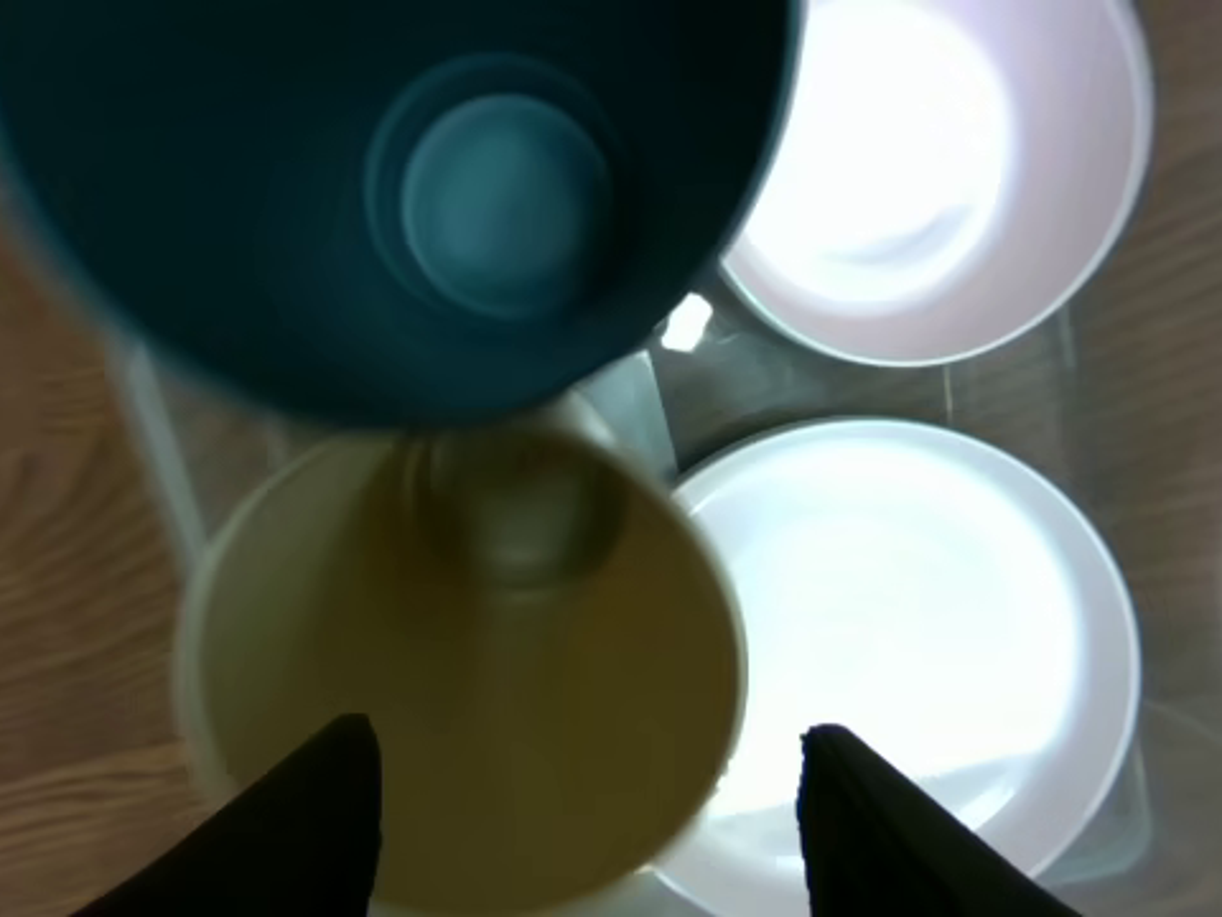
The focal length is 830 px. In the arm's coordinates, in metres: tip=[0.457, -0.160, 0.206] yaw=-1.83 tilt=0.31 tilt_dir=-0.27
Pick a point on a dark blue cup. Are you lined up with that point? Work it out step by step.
Dark blue cup: pixel (385, 199)
Where the gripper would land: (590, 469)
Offset right in the image ≈ -0.060 m
Offset up in the image ≈ 0.086 m
Image right, in the arm's axes = (cos(yaw), sin(yaw)) = (cos(-1.83), sin(-1.83)) = (-0.256, -0.967)
Image up, in the arm's axes = (-sin(yaw), cos(yaw)) = (0.967, -0.256)
Move = offset right × image right + offset up × image up = -0.060 × (-0.256, -0.967) + 0.086 × (0.967, -0.256) = (0.099, 0.036) m
Goal = tip + move = (0.457, -0.160) + (0.099, 0.036) = (0.556, -0.124) m
Distance to move = √(0.099² + 0.036²) = 0.105 m
Lined up (within 0.02 m)? 0.105 ≥ 0.02, so no
